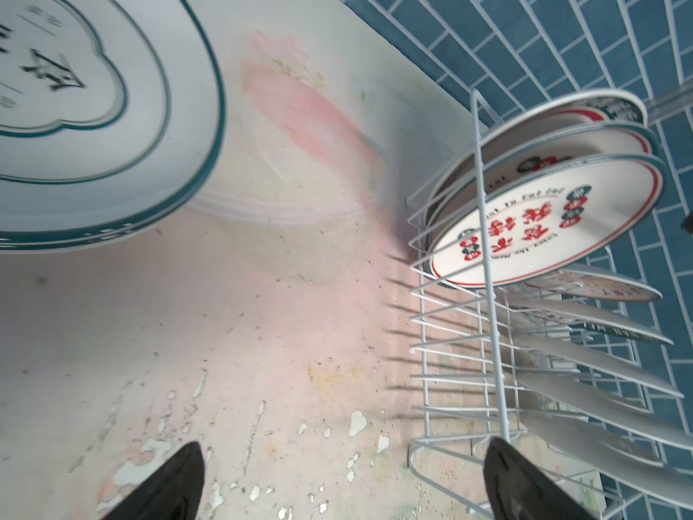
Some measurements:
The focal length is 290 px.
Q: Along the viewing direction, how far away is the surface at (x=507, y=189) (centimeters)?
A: About 24.0 centimetres.
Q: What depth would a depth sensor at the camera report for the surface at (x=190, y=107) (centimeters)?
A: Somewhere near 19.9 centimetres.
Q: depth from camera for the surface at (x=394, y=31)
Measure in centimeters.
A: Somewhere near 46.3 centimetres.
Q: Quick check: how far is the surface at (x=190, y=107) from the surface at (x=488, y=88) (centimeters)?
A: The distance is about 56.3 centimetres.
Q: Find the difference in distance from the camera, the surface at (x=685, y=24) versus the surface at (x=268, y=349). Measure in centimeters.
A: It's 28.2 centimetres deeper.
